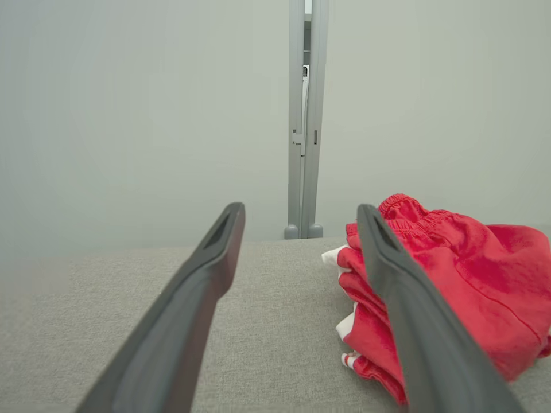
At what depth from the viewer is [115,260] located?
0.423m

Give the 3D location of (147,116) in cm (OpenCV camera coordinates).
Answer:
(-29.1, -20.6, 64.1)

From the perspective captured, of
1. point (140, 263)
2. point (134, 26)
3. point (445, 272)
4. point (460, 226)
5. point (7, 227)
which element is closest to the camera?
point (445, 272)

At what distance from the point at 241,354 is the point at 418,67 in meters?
0.730

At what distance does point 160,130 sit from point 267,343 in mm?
555

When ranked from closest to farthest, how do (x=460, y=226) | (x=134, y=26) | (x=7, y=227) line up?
(x=460, y=226)
(x=134, y=26)
(x=7, y=227)

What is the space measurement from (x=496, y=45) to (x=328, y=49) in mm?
447

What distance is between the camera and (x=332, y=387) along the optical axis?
23.4 centimetres

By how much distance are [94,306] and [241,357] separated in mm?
190

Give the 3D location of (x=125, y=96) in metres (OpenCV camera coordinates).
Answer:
(-0.329, -0.244, 0.618)

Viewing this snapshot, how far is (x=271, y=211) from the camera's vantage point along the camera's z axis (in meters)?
0.774

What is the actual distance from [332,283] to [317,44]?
0.535 m

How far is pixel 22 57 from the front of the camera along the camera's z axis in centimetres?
56.5

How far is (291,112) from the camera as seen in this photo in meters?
0.673

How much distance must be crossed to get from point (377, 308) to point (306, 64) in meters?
0.585

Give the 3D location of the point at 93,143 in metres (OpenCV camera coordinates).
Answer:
(-0.419, -0.146, 0.650)

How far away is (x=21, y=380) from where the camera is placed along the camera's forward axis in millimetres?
248

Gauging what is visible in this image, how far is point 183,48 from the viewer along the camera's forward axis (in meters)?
0.593

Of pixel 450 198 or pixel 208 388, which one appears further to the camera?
pixel 450 198

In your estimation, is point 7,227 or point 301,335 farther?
point 7,227

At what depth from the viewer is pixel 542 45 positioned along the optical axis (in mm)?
662

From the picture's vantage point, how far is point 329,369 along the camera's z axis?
249 mm

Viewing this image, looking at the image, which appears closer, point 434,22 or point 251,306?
point 251,306
